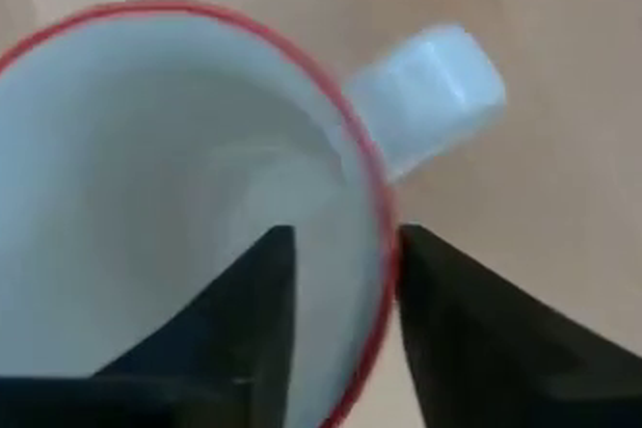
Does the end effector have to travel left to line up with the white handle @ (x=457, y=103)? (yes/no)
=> no
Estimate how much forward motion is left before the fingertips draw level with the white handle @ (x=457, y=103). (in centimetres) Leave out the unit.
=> 1.5
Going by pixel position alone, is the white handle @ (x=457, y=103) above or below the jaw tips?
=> above
